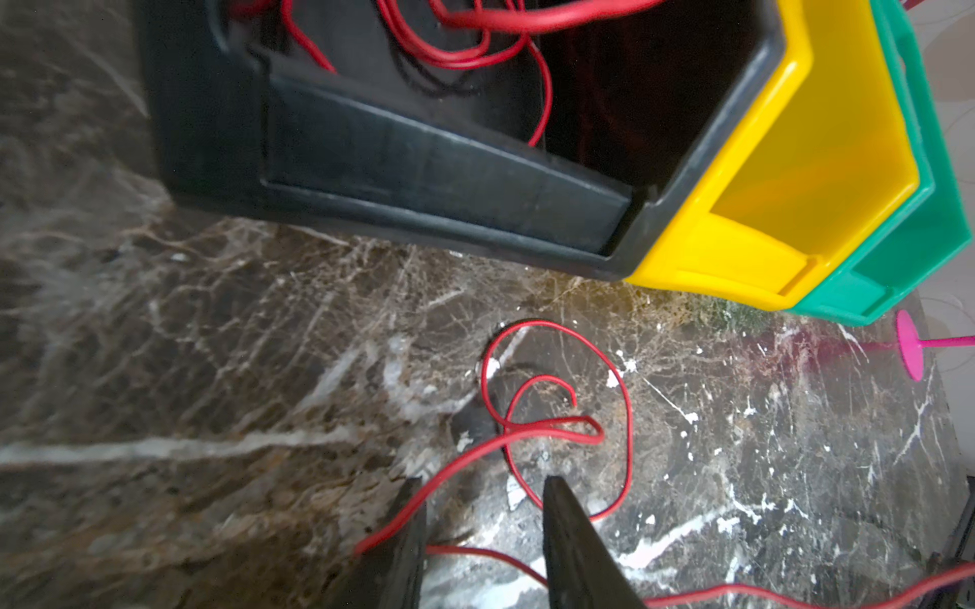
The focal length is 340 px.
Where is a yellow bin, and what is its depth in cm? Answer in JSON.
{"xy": [810, 174], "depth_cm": 16.0}
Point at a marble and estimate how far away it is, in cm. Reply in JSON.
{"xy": [238, 369], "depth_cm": 8.3}
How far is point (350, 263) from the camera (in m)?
0.10
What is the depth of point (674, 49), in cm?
9.5
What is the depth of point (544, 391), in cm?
12.7
